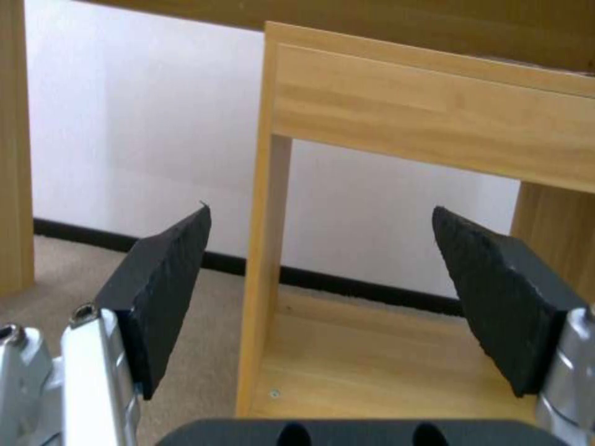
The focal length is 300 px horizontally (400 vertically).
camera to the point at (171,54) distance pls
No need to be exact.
99 centimetres
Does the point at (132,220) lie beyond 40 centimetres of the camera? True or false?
True
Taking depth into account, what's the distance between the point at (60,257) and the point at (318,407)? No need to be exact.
89 centimetres
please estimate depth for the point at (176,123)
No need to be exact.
102 centimetres
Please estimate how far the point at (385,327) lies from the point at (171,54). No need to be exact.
91 centimetres
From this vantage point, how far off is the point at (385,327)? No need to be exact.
71 centimetres
